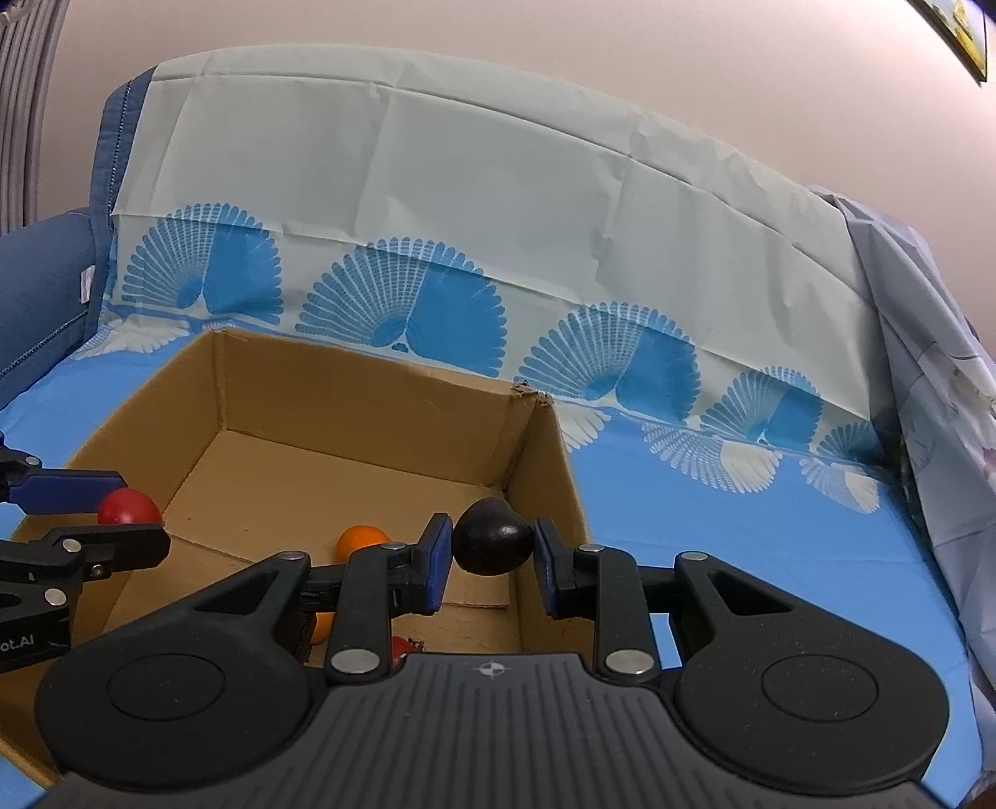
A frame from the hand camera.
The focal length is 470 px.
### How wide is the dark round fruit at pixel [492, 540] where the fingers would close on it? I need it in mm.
23 millimeters

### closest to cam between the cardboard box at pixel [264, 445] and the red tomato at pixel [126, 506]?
the red tomato

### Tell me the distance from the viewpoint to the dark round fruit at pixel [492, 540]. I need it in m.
0.135 meters

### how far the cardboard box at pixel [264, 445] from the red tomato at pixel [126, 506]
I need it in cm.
25.4 centimeters

